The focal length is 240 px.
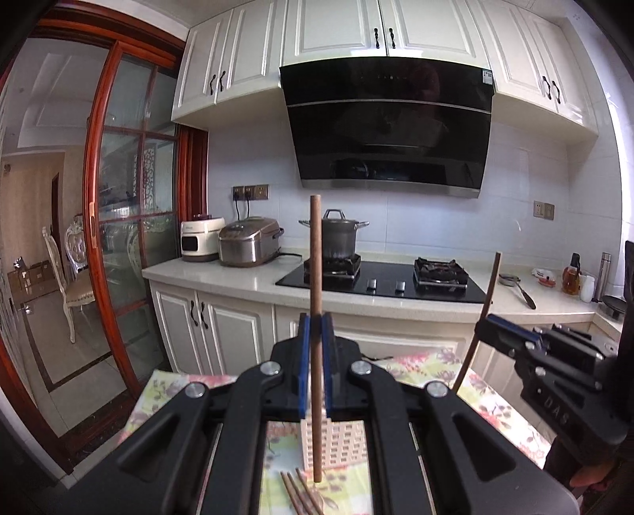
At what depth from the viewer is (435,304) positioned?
2.312 feet

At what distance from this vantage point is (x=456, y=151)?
34.42 inches

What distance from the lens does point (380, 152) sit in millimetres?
994

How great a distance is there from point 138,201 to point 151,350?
94.7cm

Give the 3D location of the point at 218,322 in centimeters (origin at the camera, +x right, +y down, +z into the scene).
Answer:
(-41.9, 26.2, 96.9)

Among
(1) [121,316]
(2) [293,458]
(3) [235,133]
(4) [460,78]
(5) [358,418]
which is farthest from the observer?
(3) [235,133]

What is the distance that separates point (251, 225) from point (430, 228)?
0.905 m

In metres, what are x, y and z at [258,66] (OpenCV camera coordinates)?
(-0.269, -0.922, 0.861)

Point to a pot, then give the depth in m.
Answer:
(339,238), 0.960 m

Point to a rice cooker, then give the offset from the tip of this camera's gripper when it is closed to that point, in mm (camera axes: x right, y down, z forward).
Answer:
(250, 246), offset (-300, -103, 960)

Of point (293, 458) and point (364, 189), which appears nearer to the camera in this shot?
point (293, 458)

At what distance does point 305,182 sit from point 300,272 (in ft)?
1.601

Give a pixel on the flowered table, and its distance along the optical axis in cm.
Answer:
(495,400), 37.5 cm

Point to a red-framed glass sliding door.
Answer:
(119, 238)

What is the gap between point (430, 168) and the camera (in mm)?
974

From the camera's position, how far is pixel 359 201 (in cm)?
125.0

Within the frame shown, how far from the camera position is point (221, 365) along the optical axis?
1.041m

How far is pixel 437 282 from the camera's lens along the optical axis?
87.2 centimetres

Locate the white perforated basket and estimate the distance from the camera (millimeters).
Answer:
[337, 444], 266 millimeters

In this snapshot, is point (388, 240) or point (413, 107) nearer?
point (413, 107)

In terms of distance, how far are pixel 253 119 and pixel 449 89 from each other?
3.570ft

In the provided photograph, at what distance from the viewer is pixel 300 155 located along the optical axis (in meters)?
1.097

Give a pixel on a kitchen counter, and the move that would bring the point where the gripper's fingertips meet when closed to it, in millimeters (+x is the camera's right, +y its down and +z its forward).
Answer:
(238, 277), offset (-320, 35, 847)
